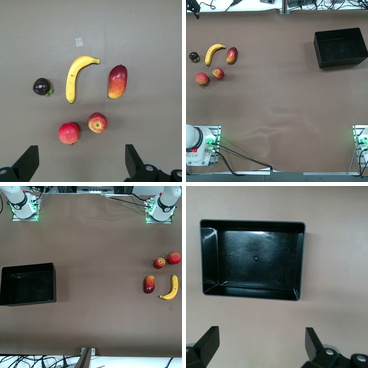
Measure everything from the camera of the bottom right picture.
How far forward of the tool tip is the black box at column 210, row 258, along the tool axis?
37.3 cm in the pointing direction.
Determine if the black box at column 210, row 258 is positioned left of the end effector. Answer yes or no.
Yes.
